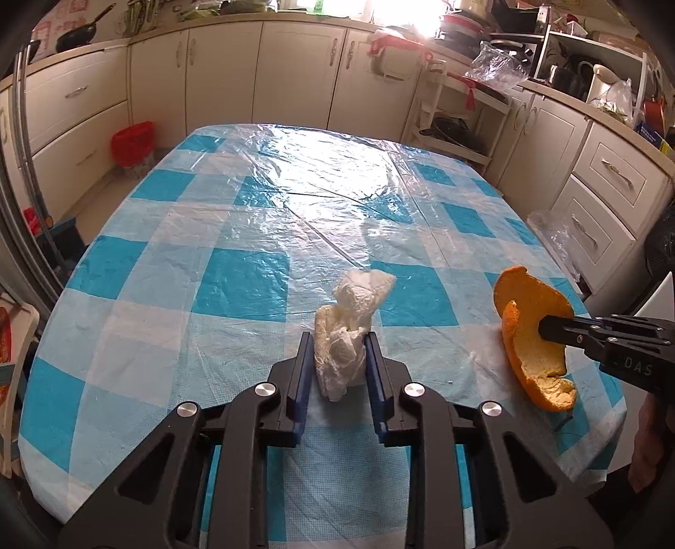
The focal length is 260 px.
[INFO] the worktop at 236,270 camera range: 154 mm
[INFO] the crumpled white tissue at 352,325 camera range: 115 mm
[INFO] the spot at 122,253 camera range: 140 mm
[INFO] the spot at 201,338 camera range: 118 mm
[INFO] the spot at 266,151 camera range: 286 mm
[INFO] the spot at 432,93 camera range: 803 mm
